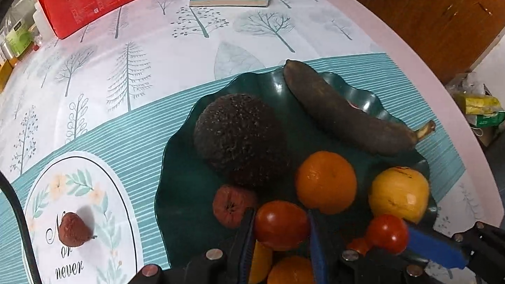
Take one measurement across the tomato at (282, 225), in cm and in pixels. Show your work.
Actual size ≈ 2.7 cm
Endpoints: (282, 200), (282, 251)
Apparent size = 251 - 200 = 51 px
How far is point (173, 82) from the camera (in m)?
0.205
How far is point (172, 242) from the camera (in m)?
0.124
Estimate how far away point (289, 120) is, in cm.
19.6
